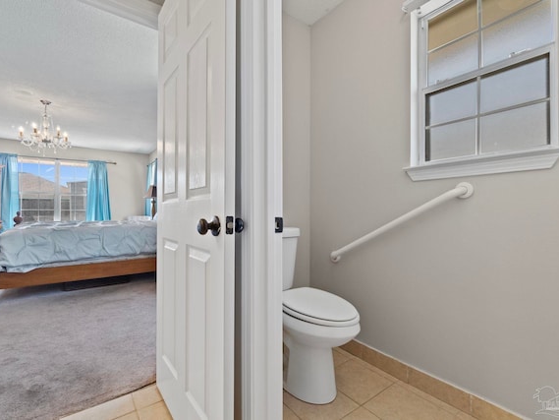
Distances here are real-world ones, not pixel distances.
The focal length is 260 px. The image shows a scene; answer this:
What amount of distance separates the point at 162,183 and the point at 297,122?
1.09m

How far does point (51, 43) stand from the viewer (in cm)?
227

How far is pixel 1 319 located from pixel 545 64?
3877 mm

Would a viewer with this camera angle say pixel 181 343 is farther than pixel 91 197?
No

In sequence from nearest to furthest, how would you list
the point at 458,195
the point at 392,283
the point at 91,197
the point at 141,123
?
the point at 458,195 < the point at 392,283 < the point at 141,123 < the point at 91,197

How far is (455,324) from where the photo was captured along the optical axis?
1274 mm

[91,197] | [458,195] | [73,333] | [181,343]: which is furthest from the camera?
[91,197]

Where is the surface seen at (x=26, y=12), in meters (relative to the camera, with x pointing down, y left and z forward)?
(-1.44, 1.85, 1.89)

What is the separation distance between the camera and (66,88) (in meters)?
3.10

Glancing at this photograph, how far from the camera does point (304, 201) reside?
6.49 ft

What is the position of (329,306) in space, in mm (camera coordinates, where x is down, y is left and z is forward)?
(471, -244, 1300)

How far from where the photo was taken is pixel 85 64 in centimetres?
262

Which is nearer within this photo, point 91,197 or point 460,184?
point 460,184

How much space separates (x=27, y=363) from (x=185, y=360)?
1.31m

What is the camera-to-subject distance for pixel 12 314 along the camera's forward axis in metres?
2.29

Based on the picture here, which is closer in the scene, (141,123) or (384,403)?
(384,403)

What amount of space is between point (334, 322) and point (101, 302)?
2529 millimetres

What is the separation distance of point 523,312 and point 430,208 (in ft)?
1.75

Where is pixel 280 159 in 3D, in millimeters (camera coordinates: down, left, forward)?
(-155, -2, 817)

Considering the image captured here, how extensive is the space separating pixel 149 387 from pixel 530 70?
2293 millimetres

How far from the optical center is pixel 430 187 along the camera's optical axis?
4.48 feet

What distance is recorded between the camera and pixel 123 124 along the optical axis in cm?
447

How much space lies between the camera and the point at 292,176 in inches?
75.5
